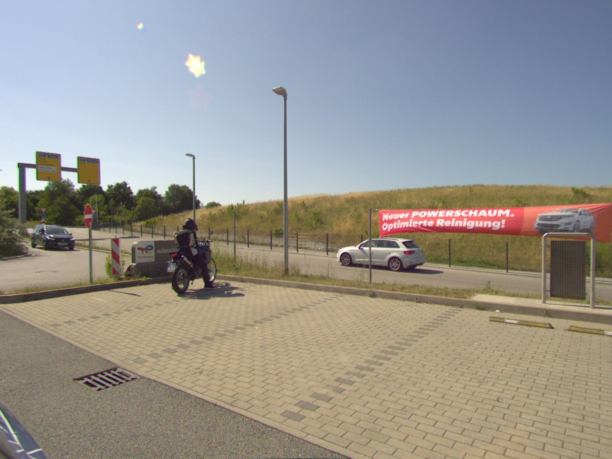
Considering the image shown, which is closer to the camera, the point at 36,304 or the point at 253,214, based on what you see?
the point at 36,304

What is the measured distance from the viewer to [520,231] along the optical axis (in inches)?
309

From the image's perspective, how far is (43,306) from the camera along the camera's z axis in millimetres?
7387

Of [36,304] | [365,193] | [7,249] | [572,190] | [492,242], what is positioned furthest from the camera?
[365,193]

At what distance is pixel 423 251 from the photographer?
52.5 ft

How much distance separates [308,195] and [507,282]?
41.0 metres

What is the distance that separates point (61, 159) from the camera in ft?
137

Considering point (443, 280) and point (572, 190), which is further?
point (572, 190)

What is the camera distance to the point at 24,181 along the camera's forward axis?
130 ft

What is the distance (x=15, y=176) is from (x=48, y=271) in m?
31.1

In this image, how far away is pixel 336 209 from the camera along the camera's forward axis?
1699 inches

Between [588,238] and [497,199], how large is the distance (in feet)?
114

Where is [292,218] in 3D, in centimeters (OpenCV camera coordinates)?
(-149, -113, 4197)

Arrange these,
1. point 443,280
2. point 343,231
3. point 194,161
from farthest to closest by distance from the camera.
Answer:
point 343,231 → point 194,161 → point 443,280

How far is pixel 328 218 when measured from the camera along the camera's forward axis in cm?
3976

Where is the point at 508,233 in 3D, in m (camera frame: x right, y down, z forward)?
(4.24, 0.08, 7.97)

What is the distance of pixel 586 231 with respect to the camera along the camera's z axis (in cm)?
728

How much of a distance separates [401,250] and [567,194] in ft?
92.7

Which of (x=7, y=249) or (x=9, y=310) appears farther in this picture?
(x=7, y=249)

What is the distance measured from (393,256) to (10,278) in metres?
14.2

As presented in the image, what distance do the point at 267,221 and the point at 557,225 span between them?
124ft

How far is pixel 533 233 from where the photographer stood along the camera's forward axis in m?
7.70

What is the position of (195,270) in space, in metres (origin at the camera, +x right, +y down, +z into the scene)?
(-2.60, 0.93, 9.01)
